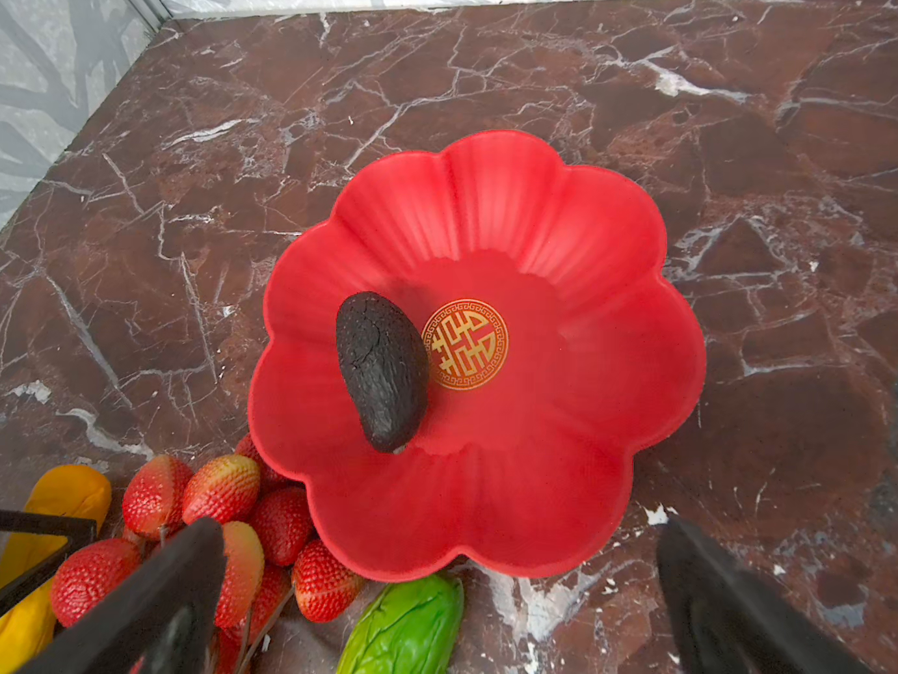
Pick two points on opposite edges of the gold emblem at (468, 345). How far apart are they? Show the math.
Real size ~ 5.7 cm
Edge pixels: (455, 301), (480, 385)
Size in the image = sqrt((480 - 455)**2 + (385 - 301)**2) = 88 px
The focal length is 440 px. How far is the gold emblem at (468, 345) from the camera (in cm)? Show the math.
Distance = focal length * real size / size in the image = 440 * 5.7 / 88 = 28.5 cm
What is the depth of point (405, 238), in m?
0.325
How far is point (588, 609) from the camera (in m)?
0.217
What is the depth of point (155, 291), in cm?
39.7
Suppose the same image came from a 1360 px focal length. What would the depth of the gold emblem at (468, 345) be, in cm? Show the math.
Distance = focal length * real size / size in the image = 1360 * 5.7 / 88 = 88.1 cm
